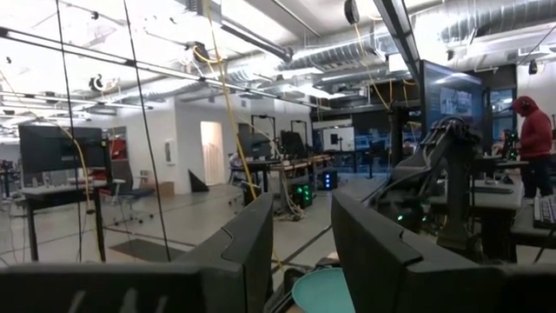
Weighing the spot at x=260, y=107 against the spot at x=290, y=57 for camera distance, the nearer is the spot at x=290, y=57.
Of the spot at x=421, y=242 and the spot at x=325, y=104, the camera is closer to the spot at x=421, y=242.
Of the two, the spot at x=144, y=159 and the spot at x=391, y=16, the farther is the spot at x=144, y=159.
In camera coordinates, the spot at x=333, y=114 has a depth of 5.9 meters.
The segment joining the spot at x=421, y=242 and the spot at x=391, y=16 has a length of 3.1 meters.
